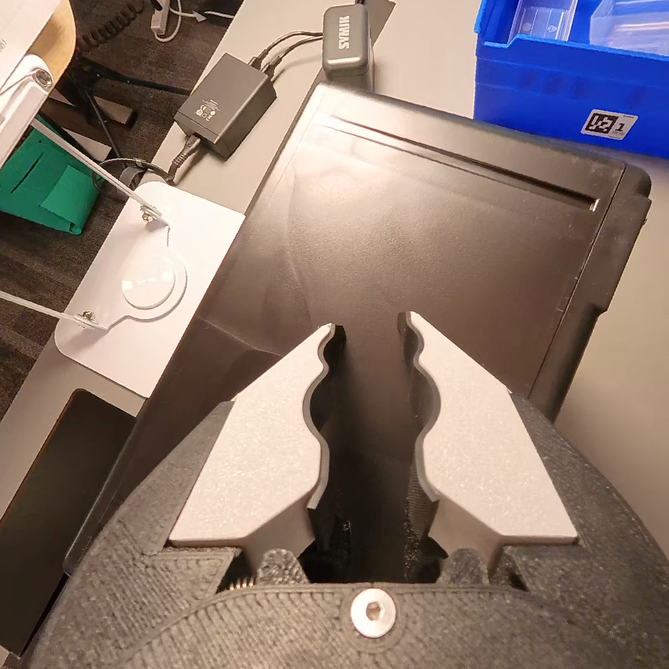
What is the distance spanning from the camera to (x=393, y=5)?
0.472m

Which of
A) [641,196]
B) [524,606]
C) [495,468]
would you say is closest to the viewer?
[524,606]

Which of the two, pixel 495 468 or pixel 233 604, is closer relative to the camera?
pixel 233 604

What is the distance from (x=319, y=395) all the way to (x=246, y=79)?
1.562ft

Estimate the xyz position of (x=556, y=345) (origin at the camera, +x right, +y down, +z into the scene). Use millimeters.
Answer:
(88, 5, 136)

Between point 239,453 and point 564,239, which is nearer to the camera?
point 239,453

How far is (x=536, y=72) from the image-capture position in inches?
12.80

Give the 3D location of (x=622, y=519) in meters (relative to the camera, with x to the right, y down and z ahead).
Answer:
(0.052, 0.033, 0.058)

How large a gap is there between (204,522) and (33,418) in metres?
0.486

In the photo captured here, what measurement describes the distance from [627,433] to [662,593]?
335 millimetres

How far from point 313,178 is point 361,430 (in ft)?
0.393

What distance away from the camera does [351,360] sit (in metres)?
0.155

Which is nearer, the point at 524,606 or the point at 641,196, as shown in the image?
the point at 524,606

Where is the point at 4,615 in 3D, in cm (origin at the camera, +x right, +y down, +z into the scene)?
(-33.3, 28.8, 38.5)

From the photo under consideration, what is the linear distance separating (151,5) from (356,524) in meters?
2.466

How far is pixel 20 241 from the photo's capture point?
170.9 centimetres

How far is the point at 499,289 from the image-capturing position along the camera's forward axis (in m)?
0.147

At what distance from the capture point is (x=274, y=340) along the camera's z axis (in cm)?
16.8

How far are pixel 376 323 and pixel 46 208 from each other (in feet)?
5.764

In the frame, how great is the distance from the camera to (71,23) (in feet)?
1.093

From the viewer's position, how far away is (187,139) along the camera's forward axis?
19.19 inches

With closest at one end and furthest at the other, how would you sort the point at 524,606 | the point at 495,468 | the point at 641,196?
the point at 524,606 → the point at 495,468 → the point at 641,196

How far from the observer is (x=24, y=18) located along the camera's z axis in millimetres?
308
